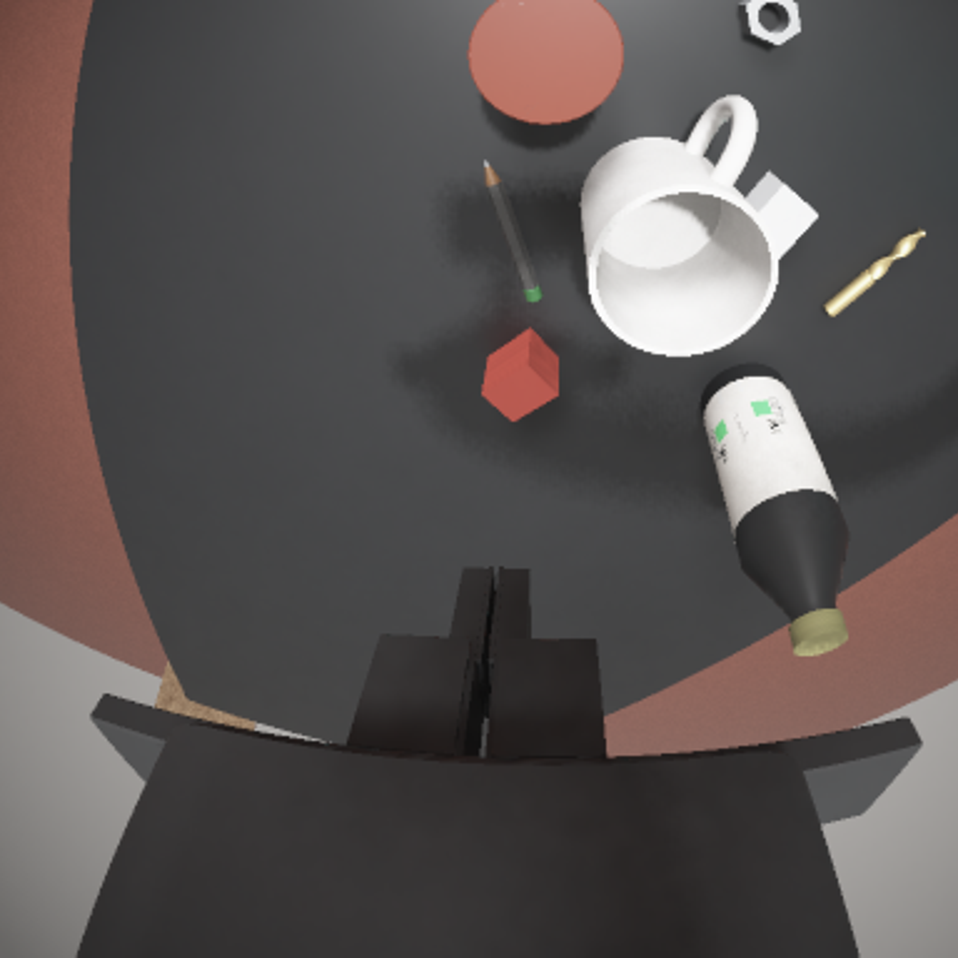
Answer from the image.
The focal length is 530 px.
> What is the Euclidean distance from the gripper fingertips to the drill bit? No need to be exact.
0.31 metres.
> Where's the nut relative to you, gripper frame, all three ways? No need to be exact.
Right by 0.12 metres, then up by 0.17 metres, then forward by 0.18 metres.
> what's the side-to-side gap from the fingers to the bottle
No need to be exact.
Right by 0.13 metres.
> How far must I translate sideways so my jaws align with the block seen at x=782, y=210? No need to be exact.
Right by 0.13 metres.
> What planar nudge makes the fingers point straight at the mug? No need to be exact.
Right by 0.08 metres, then up by 0.05 metres.
